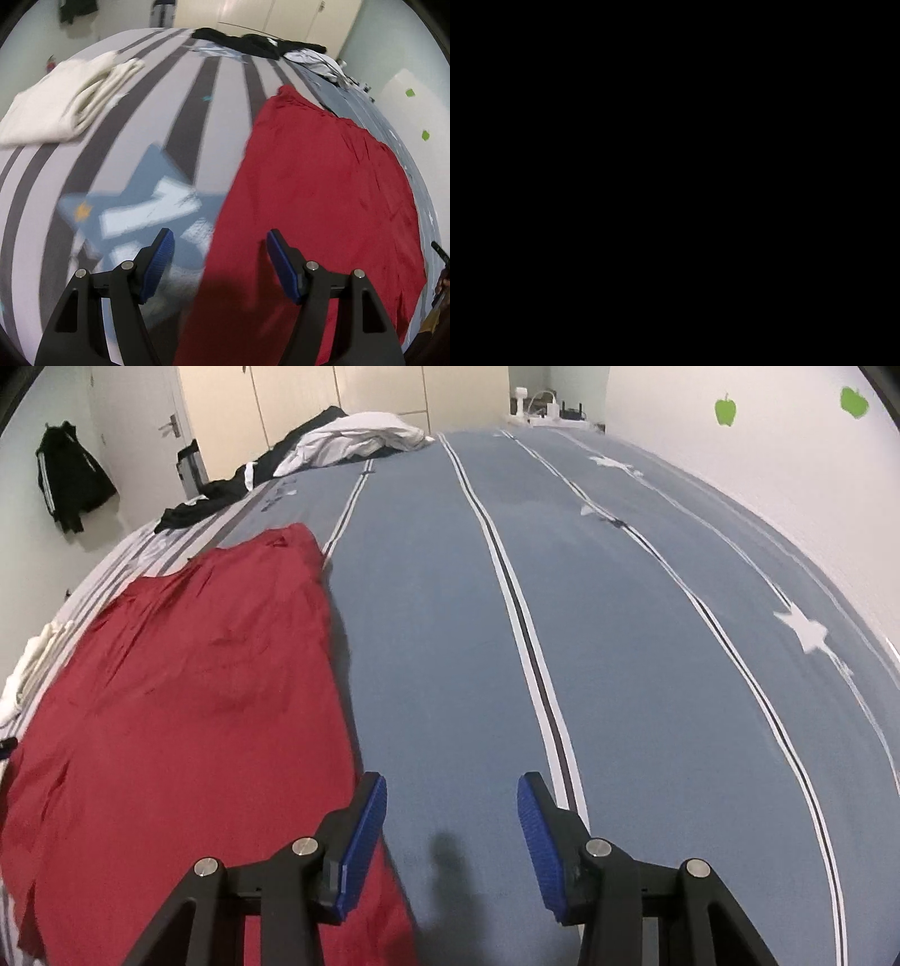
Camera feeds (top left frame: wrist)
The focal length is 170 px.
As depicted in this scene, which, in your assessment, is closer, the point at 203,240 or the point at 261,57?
the point at 203,240

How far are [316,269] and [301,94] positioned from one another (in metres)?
0.440

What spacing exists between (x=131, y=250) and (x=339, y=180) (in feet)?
0.866

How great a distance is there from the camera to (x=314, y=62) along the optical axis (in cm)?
55.7

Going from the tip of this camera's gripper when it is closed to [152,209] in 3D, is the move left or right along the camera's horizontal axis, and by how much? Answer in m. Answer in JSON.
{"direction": "left", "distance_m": 0.060}

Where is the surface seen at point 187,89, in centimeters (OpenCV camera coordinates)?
(-5.8, -16.3, 26.2)

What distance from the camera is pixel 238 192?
168mm

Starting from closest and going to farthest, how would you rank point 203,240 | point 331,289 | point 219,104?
point 331,289 → point 203,240 → point 219,104

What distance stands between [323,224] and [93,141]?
29.1cm

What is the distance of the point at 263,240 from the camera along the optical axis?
0.144 meters

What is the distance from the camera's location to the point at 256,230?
0.148 m

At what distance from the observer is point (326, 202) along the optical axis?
18.0cm

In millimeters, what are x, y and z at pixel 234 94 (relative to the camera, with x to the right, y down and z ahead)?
(25, -162, 283)

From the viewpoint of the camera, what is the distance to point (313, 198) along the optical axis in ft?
0.587

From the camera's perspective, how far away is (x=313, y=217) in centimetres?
16.6

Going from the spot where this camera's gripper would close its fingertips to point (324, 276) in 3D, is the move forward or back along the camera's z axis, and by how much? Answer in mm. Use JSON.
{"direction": "back", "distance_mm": 69}

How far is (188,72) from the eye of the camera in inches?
12.07

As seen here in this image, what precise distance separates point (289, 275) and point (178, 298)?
0.087 m

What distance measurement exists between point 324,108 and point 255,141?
12.76 inches

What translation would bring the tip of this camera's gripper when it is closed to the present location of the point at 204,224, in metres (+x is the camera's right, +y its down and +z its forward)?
(-0.014, 0.000, 0.018)

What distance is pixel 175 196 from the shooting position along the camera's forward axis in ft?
0.513

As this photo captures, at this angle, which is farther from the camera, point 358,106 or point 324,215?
point 358,106

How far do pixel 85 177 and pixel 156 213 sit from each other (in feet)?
0.309

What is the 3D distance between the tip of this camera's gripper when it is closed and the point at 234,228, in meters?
0.022

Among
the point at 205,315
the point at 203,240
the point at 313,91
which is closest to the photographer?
the point at 205,315

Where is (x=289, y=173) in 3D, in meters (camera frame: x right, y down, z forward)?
(0.079, -0.012, 0.191)

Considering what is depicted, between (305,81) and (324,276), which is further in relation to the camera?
(305,81)
